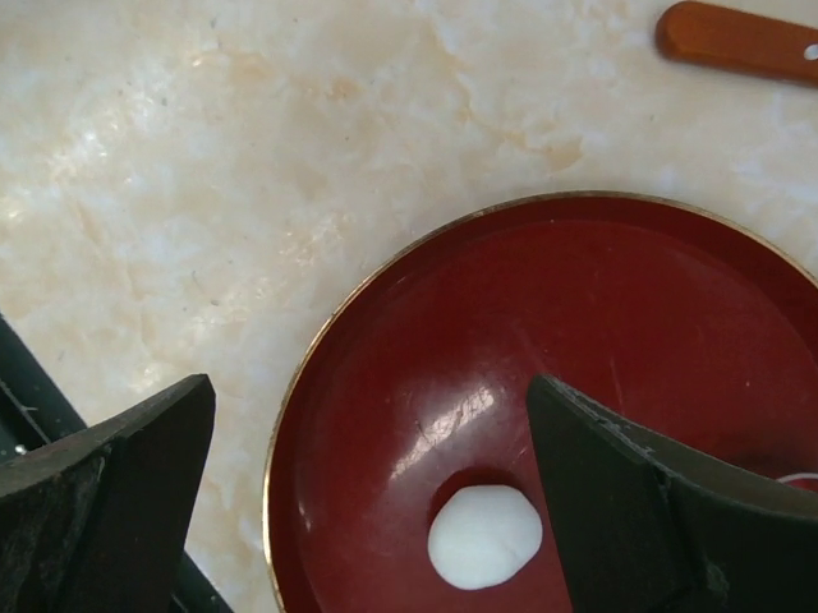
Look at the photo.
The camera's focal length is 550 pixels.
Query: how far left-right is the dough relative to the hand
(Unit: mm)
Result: 51 mm right
